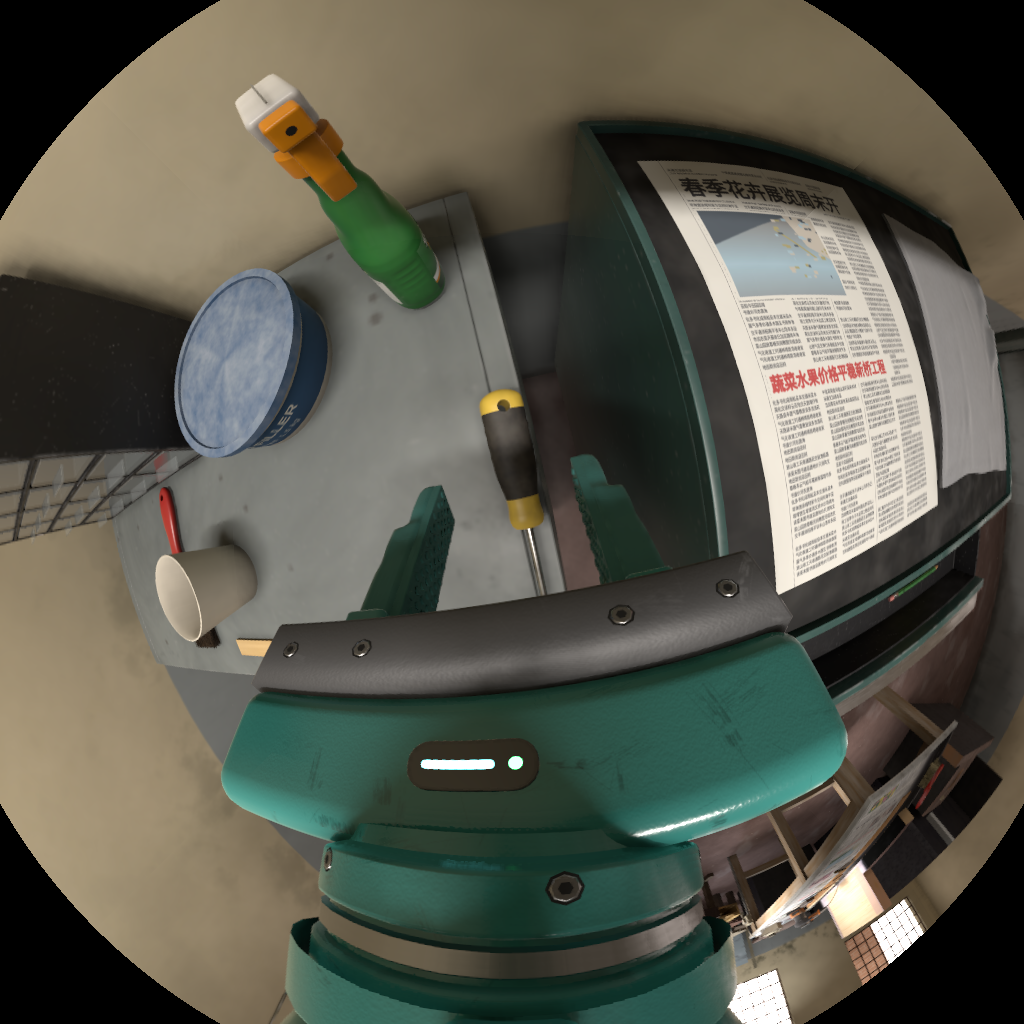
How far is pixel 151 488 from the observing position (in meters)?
0.317

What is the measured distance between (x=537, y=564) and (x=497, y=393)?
0.431ft

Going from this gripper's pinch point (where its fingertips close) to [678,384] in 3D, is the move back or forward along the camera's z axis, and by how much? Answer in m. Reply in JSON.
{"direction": "forward", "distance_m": 0.055}

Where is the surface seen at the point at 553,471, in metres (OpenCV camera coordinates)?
(0.137, -0.134, 1.163)

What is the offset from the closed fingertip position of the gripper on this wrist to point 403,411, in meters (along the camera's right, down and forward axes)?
(-0.089, -0.074, 0.125)

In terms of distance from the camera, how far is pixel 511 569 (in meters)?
0.288

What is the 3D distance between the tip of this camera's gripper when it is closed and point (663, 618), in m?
0.105

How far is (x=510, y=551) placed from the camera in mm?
286

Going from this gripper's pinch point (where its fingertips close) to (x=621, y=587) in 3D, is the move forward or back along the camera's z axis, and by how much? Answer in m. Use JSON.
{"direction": "back", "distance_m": 0.089}

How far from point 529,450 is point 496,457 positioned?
24 millimetres

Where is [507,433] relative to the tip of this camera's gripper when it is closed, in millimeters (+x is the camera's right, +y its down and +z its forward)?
(-2, -45, 91)

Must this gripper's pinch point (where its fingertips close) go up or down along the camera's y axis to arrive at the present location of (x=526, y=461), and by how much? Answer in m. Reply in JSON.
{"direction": "up", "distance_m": 0.026}

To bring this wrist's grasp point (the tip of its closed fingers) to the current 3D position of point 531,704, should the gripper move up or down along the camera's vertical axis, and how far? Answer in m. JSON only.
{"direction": "down", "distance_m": 0.038}

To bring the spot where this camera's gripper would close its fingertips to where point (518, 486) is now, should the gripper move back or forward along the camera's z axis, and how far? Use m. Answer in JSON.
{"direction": "forward", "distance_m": 0.099}

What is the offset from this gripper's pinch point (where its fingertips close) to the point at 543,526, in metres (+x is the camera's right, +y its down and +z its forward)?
(0.026, 0.021, 0.129)

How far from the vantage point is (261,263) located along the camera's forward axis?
0.243 m

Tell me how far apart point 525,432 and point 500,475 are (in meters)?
0.035

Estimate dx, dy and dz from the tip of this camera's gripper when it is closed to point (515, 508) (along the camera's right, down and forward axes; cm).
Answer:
(0.3, 0.7, 10.5)

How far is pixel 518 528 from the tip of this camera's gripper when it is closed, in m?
0.111

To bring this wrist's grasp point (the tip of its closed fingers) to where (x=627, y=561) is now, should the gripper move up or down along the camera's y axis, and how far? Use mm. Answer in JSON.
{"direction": "down", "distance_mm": 22}
